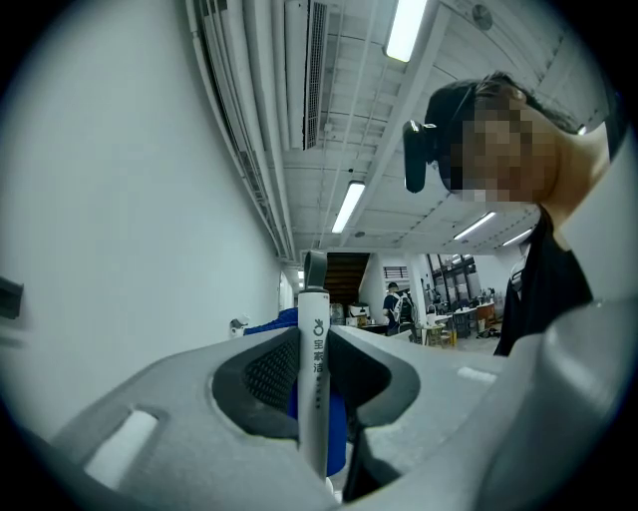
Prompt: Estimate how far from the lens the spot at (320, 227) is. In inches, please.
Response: 128.4 inches

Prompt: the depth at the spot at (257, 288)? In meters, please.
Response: 2.448 meters

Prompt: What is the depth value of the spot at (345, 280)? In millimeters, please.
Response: 4322 millimeters

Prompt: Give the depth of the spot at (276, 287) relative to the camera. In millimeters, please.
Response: 4093 millimeters

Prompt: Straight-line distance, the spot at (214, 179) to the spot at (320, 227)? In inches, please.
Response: 93.2 inches

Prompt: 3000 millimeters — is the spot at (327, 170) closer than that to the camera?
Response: yes

